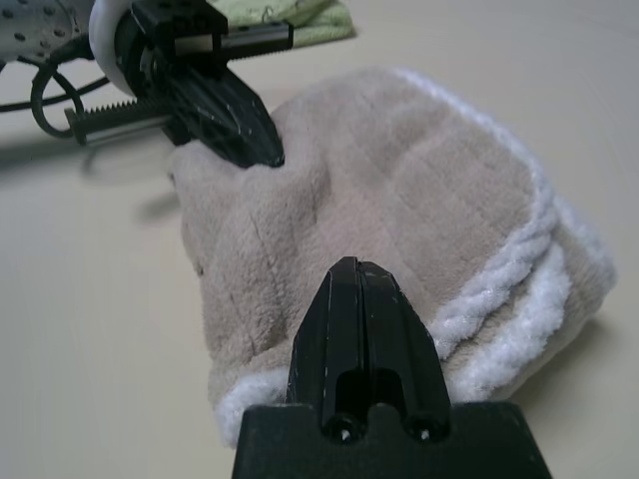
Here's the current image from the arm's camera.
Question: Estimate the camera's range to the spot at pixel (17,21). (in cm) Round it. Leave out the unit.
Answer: 22

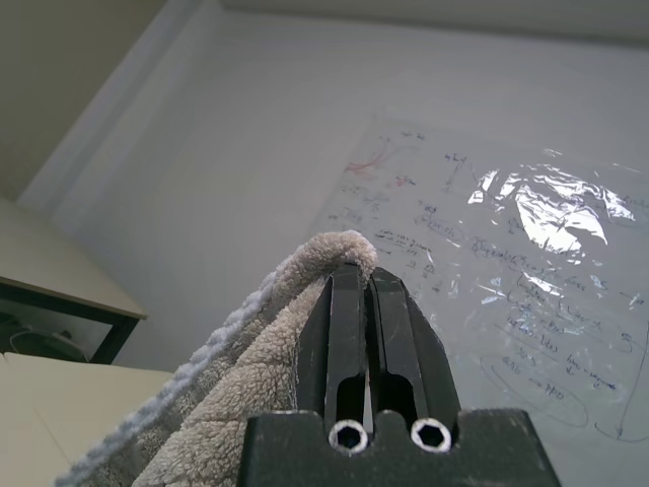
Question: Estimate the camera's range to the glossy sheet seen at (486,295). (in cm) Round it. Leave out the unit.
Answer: 124

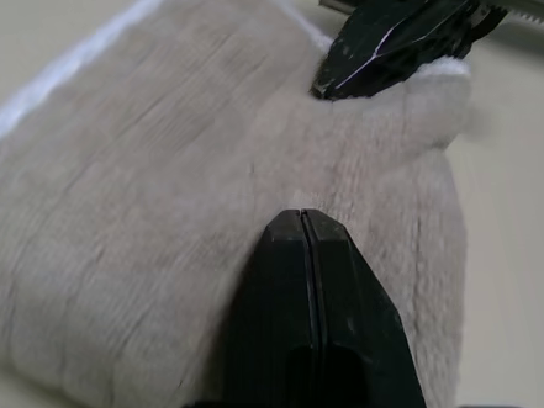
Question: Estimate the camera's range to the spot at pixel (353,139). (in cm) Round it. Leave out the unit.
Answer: 20

